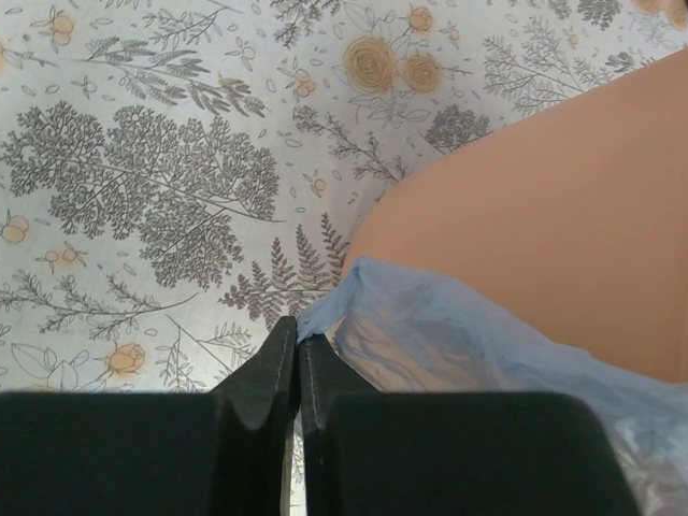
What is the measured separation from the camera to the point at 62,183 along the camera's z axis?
0.246 m

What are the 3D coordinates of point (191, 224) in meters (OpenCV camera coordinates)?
(-0.092, -0.020, 0.273)

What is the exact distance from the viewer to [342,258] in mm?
312

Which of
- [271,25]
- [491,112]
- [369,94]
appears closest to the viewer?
[271,25]

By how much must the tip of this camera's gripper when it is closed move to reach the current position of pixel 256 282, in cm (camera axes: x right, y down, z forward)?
(-4.1, -0.5, 14.0)

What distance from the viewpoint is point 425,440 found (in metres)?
0.033

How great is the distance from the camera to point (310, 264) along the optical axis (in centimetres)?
30.2

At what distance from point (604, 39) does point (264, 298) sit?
1.186 ft

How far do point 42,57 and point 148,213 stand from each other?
0.335 feet

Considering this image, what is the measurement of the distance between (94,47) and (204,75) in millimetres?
63

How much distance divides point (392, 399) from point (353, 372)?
2.46 inches

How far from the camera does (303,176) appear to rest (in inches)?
11.86

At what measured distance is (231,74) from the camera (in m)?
0.284

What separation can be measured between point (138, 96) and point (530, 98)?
0.291 metres

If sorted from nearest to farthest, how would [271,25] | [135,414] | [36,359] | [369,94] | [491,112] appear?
[135,414], [36,359], [271,25], [369,94], [491,112]

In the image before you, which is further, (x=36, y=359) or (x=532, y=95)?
(x=532, y=95)

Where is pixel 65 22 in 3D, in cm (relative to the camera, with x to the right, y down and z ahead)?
(-15.7, -13.3, 24.7)

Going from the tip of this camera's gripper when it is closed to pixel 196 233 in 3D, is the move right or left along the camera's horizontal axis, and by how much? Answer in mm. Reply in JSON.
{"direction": "left", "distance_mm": 75}

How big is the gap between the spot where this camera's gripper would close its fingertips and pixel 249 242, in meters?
0.149

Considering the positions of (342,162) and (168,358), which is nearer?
(168,358)

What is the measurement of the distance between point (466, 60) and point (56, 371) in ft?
1.131

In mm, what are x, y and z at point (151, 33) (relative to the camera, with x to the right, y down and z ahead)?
(-115, -133, 265)

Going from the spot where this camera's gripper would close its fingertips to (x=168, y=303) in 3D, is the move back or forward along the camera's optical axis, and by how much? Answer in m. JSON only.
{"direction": "forward", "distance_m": 0.119}

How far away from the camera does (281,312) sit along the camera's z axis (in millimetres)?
294

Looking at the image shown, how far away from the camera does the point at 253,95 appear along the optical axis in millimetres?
289

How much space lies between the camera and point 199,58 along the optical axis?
0.276 metres

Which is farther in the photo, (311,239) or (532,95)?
(532,95)
